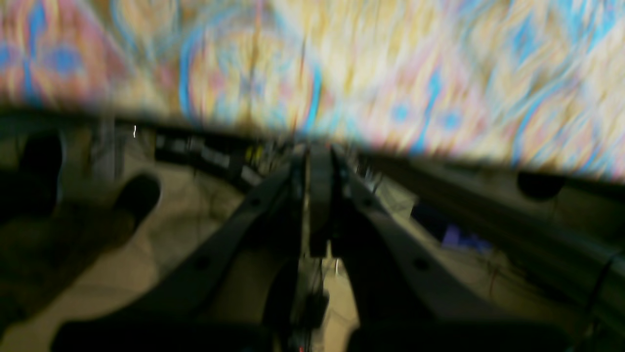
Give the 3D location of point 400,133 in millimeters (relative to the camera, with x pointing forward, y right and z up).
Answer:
(188, 59, 32)

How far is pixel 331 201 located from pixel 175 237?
998mm

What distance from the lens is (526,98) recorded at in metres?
0.20

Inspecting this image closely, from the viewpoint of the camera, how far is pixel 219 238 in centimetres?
7.2

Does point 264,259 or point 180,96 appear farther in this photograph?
point 180,96

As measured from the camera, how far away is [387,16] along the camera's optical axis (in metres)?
0.17

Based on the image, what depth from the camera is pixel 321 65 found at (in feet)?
0.55

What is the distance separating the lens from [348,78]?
0.17 m

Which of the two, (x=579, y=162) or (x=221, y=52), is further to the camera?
(x=579, y=162)

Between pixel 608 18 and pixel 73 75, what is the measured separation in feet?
1.20

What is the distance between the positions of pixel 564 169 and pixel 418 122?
0.458ft

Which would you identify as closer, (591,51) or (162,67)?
(162,67)

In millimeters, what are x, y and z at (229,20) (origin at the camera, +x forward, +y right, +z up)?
(155, -52, 93)

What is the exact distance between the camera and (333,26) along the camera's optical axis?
164mm

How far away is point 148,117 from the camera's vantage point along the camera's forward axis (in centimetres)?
16.4

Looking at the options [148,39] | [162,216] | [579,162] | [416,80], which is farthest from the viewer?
[162,216]

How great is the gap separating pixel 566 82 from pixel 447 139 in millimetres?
104

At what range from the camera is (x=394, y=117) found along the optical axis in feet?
0.60

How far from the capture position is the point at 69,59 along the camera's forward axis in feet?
0.49

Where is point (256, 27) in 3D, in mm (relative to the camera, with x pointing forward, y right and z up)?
(158, -36, 90)

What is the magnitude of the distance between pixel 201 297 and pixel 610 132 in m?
0.32

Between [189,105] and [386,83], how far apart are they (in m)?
0.13

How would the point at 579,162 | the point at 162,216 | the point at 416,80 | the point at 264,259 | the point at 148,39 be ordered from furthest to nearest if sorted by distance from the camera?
1. the point at 162,216
2. the point at 579,162
3. the point at 416,80
4. the point at 148,39
5. the point at 264,259
